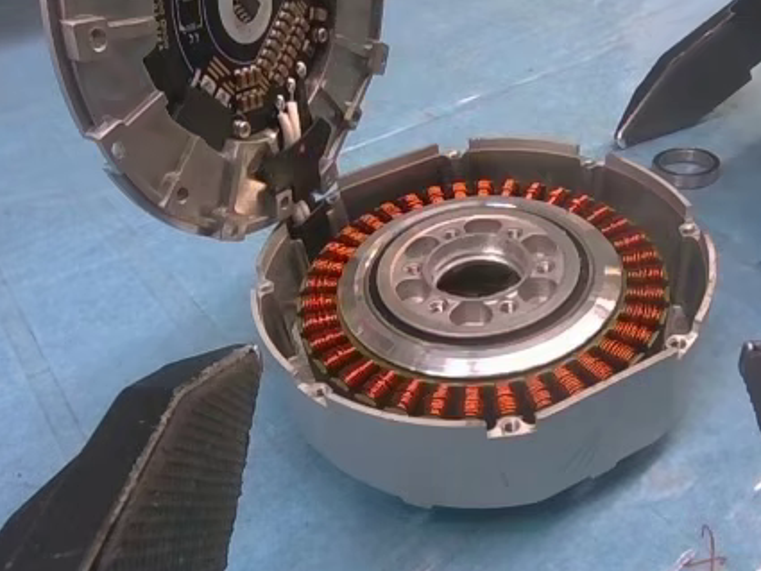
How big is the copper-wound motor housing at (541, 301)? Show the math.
Physical span: about 9.3 cm
Opposite edges: (287, 396), (708, 239)
Apparent span = sqrt((708 - 287)^2 + (396 - 239)^2) = 449 px
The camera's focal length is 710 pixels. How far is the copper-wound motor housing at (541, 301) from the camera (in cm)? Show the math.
Depth = focal length * physical span / apparent span = 710 * 9.3 / 449 = 14.7 cm
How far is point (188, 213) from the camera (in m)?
0.136
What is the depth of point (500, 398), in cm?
12.9
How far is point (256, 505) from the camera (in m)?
0.154
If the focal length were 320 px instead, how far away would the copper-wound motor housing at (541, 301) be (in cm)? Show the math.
Depth = focal length * physical span / apparent span = 320 * 9.3 / 449 = 6.6 cm
